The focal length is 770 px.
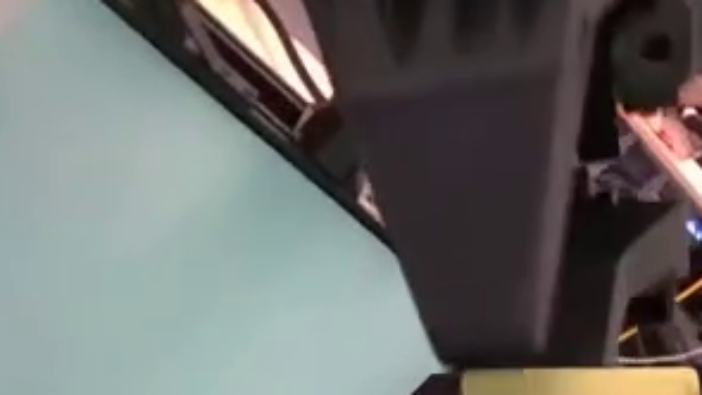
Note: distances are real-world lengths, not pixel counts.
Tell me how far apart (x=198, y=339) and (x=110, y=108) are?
0.510 ft

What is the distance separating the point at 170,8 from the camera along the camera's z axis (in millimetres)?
545

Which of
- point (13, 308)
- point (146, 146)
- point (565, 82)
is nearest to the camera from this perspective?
point (565, 82)

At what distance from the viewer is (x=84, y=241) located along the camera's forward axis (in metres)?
0.405

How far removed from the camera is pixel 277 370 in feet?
1.430

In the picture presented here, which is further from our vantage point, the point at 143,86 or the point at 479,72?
the point at 143,86

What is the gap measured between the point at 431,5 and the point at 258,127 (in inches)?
19.09

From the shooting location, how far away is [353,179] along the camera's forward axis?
587 mm

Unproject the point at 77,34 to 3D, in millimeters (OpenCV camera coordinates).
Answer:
(-160, -96, 506)

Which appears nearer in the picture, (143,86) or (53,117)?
(53,117)

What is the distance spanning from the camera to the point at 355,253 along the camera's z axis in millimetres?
561

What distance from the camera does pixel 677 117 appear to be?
7.890 feet

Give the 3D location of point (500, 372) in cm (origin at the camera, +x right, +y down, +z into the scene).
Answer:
(1.8, 2.1, 8.9)

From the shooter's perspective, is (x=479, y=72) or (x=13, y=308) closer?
(x=479, y=72)

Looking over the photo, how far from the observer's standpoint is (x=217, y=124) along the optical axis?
55.0 cm

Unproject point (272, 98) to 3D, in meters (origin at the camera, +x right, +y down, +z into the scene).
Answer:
(-0.054, -0.071, 0.590)

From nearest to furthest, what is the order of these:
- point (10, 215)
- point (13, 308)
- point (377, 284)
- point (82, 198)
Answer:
point (13, 308) → point (10, 215) → point (82, 198) → point (377, 284)

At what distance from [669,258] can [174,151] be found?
1.262 ft

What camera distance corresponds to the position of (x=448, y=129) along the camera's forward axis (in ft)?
0.271

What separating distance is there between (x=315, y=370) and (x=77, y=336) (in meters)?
0.141

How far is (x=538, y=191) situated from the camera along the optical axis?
77 millimetres

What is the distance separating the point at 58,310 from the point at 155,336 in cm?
4.8

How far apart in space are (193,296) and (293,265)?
9.0cm
